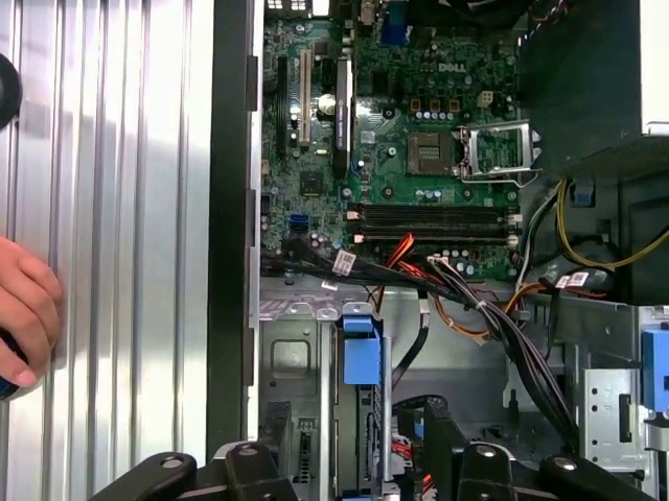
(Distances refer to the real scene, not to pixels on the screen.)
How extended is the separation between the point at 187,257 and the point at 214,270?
185 mm

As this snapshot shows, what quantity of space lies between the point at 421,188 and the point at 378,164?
46 mm

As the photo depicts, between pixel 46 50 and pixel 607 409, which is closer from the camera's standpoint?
pixel 607 409

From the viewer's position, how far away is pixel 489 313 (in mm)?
318

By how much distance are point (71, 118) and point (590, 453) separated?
49.4cm

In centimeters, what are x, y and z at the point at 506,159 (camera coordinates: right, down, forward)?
(16.2, -8.9, 38.4)

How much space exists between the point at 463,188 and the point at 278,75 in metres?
0.20

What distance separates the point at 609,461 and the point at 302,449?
20.9 cm

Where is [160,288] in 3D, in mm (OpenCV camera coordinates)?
(-162, 32, 390)

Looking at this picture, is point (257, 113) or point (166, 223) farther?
point (166, 223)

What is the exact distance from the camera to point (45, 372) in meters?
0.38

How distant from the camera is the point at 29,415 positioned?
383 mm

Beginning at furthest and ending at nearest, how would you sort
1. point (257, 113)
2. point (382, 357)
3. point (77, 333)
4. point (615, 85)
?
point (77, 333), point (615, 85), point (382, 357), point (257, 113)

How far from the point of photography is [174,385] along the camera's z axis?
15.30 inches

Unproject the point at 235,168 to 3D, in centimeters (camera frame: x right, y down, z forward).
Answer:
(-5.2, -4.7, 22.4)

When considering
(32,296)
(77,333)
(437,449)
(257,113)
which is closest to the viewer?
(437,449)

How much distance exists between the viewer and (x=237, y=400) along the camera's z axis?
22.0 cm

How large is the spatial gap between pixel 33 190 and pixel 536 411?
0.50 metres

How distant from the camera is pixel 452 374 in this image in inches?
15.80

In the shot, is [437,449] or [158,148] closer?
[437,449]

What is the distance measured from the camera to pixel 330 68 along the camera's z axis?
38.1 cm

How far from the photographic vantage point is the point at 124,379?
0.39 m

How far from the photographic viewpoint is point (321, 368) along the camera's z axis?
0.24 m
